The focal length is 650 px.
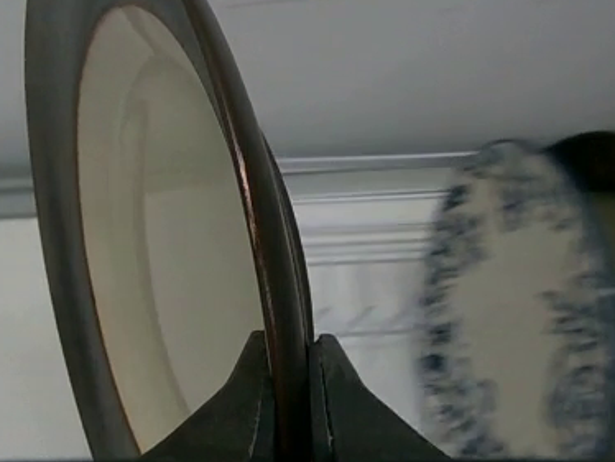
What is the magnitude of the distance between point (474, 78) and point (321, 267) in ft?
0.660

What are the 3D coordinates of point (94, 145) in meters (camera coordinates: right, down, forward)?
(-0.080, -0.032, 0.242)

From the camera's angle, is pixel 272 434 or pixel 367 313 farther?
pixel 367 313

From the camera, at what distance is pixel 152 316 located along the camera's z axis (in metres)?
0.236

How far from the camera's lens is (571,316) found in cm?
33.7

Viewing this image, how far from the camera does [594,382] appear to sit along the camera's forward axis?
1.028 ft

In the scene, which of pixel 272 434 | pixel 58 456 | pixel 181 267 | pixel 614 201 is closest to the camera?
pixel 272 434

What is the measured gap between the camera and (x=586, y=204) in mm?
323

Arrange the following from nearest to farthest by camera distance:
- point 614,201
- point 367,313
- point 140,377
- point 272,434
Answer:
point 272,434 → point 140,377 → point 614,201 → point 367,313

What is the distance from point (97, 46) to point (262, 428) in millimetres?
162

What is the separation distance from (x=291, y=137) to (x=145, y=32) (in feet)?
1.261

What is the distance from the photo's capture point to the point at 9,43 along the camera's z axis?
475mm

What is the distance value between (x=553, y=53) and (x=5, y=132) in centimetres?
45.6

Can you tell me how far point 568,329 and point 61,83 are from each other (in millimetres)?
270

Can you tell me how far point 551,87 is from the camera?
1.813ft

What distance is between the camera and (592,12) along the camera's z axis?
49.2 centimetres

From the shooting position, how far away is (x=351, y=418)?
92 mm

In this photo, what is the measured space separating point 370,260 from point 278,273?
411 millimetres

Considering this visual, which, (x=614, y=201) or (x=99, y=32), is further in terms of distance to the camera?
(x=614, y=201)

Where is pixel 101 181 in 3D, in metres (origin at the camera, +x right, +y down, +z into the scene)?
(-0.079, -0.019, 0.247)

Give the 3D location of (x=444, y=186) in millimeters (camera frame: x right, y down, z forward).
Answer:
(118, -38, 561)

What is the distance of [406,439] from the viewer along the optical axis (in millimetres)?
85

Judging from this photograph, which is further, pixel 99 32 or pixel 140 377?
pixel 140 377
